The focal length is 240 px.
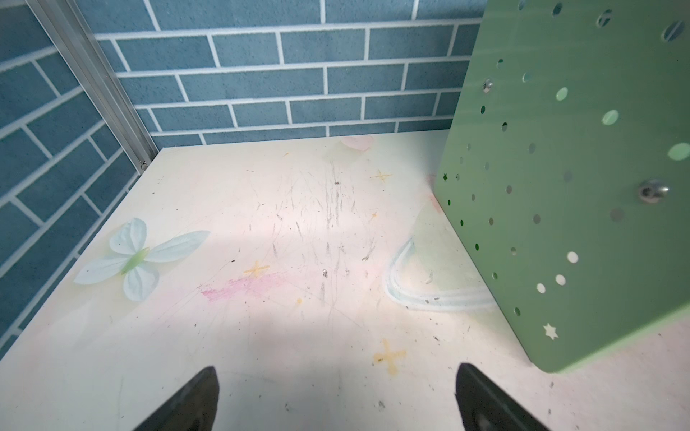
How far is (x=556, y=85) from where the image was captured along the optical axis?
0.435 feet

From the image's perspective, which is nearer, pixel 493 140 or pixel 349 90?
pixel 493 140

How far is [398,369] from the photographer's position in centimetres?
17.2

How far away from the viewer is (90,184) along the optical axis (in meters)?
0.339

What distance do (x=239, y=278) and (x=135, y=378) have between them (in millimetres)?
96

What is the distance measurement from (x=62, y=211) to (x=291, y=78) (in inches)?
13.43

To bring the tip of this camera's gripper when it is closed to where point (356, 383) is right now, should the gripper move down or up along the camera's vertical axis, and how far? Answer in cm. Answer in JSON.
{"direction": "down", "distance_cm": 4.4}

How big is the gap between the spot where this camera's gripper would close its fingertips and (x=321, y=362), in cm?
9.0

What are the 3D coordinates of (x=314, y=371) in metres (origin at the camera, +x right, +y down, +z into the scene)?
(-0.015, 0.090, 0.173)

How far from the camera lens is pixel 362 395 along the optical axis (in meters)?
0.162

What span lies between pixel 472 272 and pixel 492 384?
166mm

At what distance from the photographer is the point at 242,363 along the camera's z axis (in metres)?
0.177

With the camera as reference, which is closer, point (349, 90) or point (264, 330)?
point (264, 330)

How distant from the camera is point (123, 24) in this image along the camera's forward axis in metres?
0.311

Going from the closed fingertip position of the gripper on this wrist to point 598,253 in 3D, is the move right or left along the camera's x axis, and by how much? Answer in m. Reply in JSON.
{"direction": "right", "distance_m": 0.134}

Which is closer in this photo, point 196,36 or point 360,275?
point 360,275

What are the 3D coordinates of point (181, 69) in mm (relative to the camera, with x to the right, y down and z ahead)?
(-223, -225, 349)

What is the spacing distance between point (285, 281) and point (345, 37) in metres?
0.328

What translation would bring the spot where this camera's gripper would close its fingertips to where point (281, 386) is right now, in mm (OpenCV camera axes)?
(-36, 46, 73)

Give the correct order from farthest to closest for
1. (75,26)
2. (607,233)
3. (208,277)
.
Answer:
(75,26)
(208,277)
(607,233)

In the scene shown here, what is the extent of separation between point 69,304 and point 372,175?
13.29 inches

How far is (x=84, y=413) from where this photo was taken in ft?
0.523

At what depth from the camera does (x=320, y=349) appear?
182mm

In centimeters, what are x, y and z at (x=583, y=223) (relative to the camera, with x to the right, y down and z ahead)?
(13.1, -0.6, 12.8)

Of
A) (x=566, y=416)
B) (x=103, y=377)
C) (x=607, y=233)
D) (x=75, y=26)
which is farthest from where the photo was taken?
(x=75, y=26)

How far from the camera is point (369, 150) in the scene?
37.7 centimetres

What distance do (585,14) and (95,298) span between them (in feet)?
1.260
